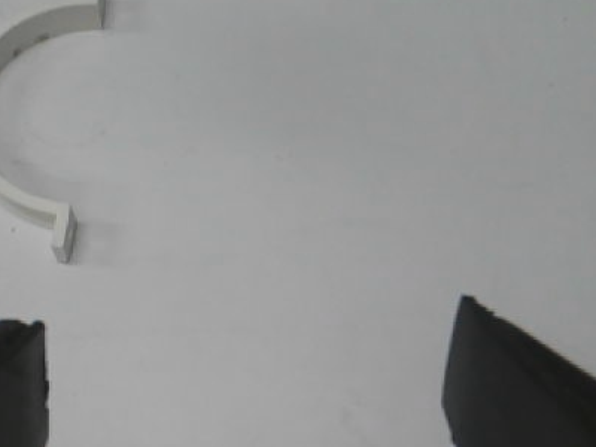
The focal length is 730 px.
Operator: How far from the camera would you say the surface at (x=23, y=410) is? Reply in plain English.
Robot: From the lens, the surface at (x=23, y=410) is about 10.4 centimeters away.
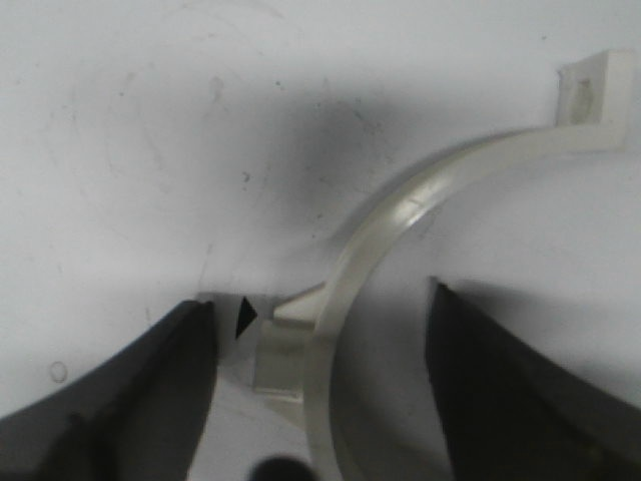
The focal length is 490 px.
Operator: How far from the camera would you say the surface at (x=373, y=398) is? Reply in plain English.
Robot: From the lens, the surface at (x=373, y=398) is about 12.8 centimeters away.
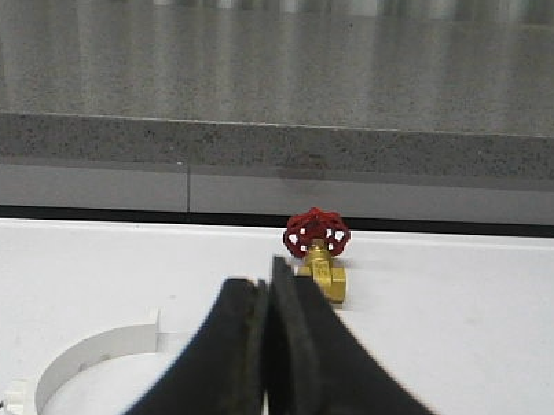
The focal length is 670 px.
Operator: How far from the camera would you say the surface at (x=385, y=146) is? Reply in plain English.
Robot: From the lens, the surface at (x=385, y=146) is about 57.0 centimeters away.
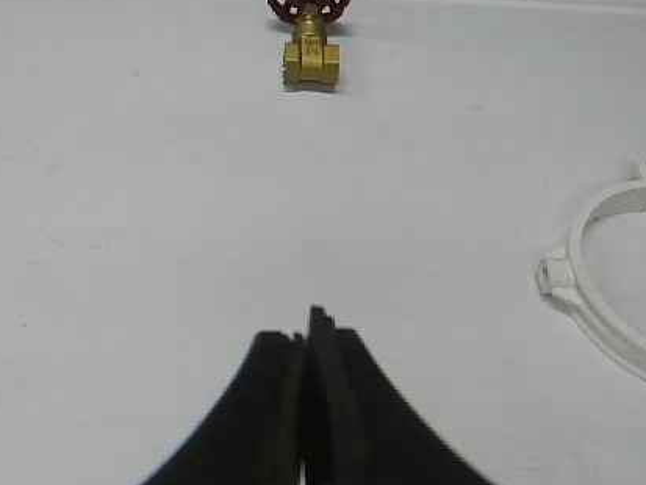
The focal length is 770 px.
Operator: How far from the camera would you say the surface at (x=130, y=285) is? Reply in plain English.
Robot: From the lens, the surface at (x=130, y=285) is about 37.3 centimeters away.
